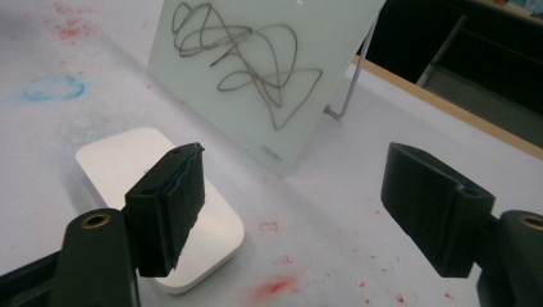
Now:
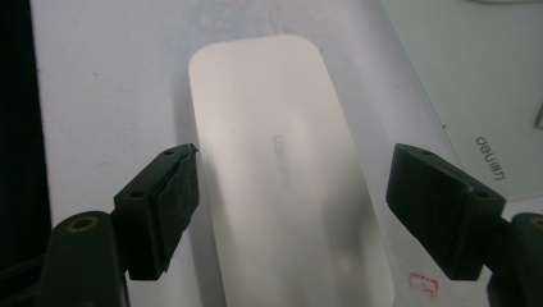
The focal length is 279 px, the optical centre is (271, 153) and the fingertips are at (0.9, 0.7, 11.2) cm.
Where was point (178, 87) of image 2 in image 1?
[67, 181]
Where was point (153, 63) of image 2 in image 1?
[41, 173]
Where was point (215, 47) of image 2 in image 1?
[91, 147]
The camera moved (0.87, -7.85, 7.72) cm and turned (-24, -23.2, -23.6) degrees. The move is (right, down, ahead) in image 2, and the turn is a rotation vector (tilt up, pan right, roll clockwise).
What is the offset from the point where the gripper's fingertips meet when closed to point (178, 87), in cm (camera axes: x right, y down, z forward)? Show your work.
In image 1: (67, 181)
Lens distortion: small
Without the rotation = (67, 181) rotated by (24, 23.2, 23.6) degrees = (223, 11)
Parallax in y = 11 − 87 = -76 px
Pixels from centre = 11 − 153 = -142 px
Depth = (focal length × move down − pixels from centre × move ahead) / parallax = (279 × (-7.85) − (-142) × 7.72) / (-76) = (-2190.15 − (-1096.24)) / (-76) = -1093.91 / (-76) = 14.4 cm
Right of the camera = (x − centre x) × depth / focal length = (178 − 271) × 14.4 / 279 = -4.8 cm
Down from the camera = (y − centre y) × depth / focal length = (87 − 153) × 14.4 / 279 = -3.4 cm
From the fingertips = (right, down, depth) − fingertips = (-4.8, -3.4, 14.4) − (0.9, 0.7, 11.2) = (-5.7, -4.1, 3.2) cm
Is that point where the fingertips would close? no
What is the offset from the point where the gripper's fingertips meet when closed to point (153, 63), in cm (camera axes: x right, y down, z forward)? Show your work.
In image 1: (41, 173)
Lens distortion: small
Without the rotation = (41, 173) rotated by (24, 23.2, 23.6) degrees = (206, -4)
Parallax in y = -4 − 63 = -67 px
Pixels from centre = -4 − 153 = -157 px
Depth = (focal length × move down − pixels from centre × move ahead) / parallax = (279 × (-7.85) − (-157) × 7.72) / (-67) = (-2190.15 − (-1212.04)) / (-67) = -978.11 / (-67) = 14.6 cm
Right of the camera = (x − centre x) × depth / focal length = (153 − 271) × 14.6 / 279 = -6.2 cm
Down from the camera = (y − centre y) × depth / focal length = (63 − 153) × 14.6 / 279 = -4.7 cm
From the fingertips = (right, down, depth) − fingertips = (-6.2, -4.7, 14.6) − (0.9, 0.7, 11.2) = (-7.1, -5.4, 3.4) cm
Is that point where the fingertips would close? no
